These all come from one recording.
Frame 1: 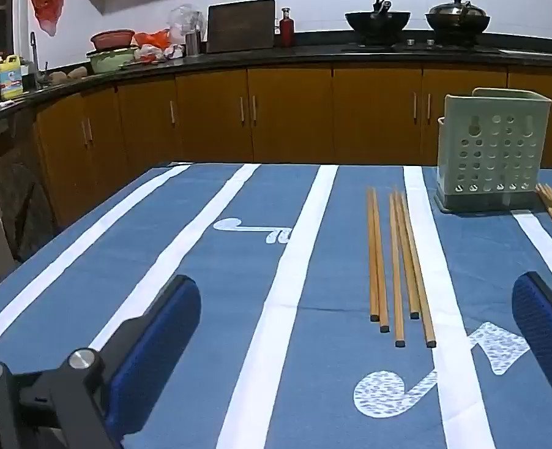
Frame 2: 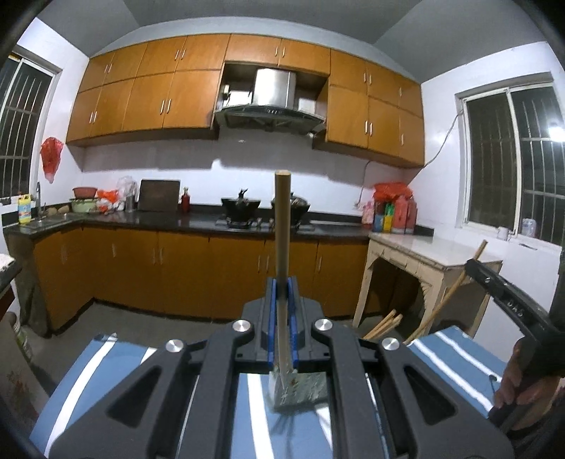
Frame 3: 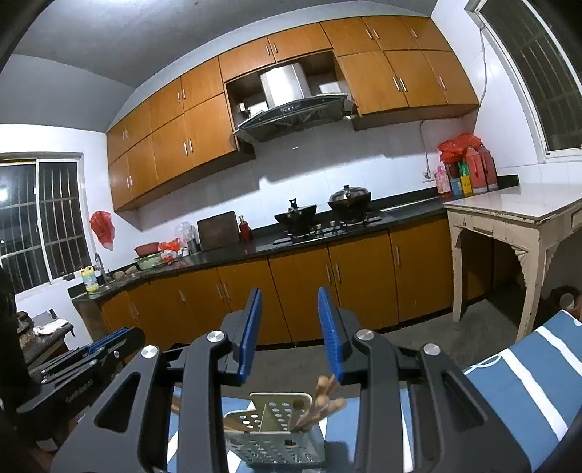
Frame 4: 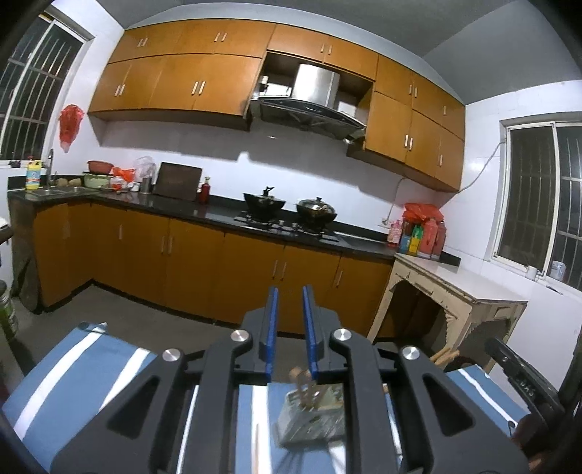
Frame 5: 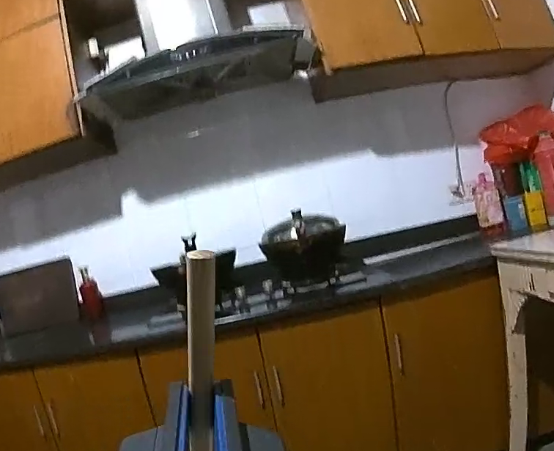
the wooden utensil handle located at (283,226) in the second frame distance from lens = 10 cm
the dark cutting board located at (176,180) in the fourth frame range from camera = 175 cm
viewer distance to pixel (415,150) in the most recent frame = 196 cm
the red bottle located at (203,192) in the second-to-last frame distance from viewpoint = 179 cm
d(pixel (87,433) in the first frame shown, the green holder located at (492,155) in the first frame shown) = 46 cm
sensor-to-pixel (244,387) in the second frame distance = 39 cm
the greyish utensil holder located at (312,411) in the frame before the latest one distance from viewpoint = 22 cm
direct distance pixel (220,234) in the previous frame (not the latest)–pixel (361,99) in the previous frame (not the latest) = 169 cm
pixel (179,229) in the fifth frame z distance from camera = 192 cm
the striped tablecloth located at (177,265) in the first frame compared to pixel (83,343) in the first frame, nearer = pixel (83,343) in the first frame
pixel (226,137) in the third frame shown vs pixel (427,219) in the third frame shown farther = pixel (226,137) in the third frame shown
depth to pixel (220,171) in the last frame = 194 cm
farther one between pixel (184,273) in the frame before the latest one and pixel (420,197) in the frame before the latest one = pixel (420,197) in the frame before the latest one
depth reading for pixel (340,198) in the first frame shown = 50 cm
